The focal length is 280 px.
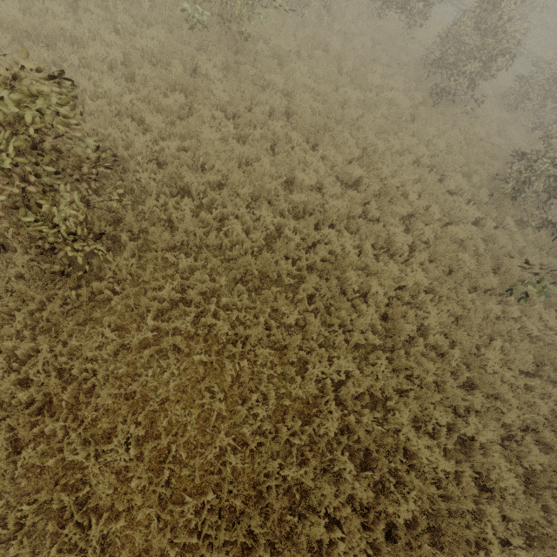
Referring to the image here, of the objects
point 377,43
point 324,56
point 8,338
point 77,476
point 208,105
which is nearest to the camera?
point 77,476

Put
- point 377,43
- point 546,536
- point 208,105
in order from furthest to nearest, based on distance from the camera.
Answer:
point 377,43, point 208,105, point 546,536

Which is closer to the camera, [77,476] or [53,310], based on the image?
[77,476]

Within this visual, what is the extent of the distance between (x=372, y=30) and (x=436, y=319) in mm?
14913

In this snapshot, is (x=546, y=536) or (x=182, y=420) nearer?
(x=182, y=420)

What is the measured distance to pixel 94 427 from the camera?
4.62 metres

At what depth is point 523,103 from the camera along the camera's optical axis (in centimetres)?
1502

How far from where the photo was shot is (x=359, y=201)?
8.09 m

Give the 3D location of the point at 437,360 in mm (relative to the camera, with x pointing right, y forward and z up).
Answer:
(4077, 7148, -2111)

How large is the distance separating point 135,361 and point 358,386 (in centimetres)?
468

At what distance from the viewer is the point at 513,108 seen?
615 inches

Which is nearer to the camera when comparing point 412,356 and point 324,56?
point 412,356

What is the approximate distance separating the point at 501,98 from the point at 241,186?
17742 mm

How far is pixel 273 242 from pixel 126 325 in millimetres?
3885

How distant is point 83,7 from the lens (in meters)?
8.40

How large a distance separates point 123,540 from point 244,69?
12.1m

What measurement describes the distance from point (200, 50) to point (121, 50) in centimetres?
270

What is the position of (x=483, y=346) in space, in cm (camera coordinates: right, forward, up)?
(582, 790, -194)

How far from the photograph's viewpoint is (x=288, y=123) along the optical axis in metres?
8.86

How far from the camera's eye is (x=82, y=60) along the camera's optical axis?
7.28 m

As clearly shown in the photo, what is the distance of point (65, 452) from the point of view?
4215mm

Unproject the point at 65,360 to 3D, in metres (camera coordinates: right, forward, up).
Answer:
(-3.62, 4.74, -1.40)

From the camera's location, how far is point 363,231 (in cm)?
802
